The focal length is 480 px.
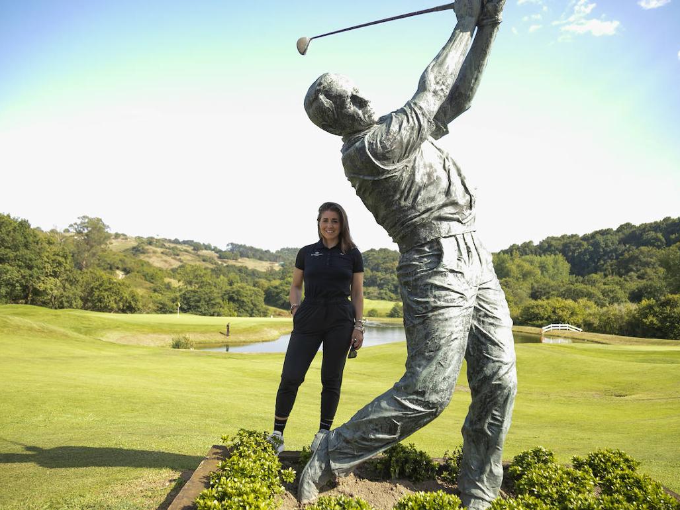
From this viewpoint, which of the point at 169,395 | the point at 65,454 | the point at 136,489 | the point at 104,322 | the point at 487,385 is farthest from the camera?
the point at 104,322

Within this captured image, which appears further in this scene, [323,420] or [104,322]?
[104,322]

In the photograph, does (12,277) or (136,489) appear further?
(12,277)

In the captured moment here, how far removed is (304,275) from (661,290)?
161ft

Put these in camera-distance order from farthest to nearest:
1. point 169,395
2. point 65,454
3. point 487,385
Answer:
1. point 169,395
2. point 65,454
3. point 487,385

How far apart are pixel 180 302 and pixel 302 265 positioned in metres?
61.3

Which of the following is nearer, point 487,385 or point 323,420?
point 487,385

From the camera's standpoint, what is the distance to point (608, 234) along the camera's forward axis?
74.8m

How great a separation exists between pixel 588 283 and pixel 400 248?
59234 millimetres

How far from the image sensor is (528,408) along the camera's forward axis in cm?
1191

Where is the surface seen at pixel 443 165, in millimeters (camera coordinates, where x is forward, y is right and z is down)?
(3143, 679, -587)

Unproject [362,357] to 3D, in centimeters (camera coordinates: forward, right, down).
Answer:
(2286, 107, 486)

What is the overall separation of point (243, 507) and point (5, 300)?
37.8 meters

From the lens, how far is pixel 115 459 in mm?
4559

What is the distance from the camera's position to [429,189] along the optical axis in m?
3.04

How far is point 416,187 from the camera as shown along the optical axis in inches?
118

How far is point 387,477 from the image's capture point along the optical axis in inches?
148

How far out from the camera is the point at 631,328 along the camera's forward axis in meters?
33.5

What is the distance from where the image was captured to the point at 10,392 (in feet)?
26.8

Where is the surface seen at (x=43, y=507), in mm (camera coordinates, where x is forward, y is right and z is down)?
(3304, -2043, 1740)

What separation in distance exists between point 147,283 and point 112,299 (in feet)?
71.1

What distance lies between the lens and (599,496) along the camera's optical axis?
335 centimetres

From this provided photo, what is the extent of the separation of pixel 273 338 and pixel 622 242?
55.5 metres
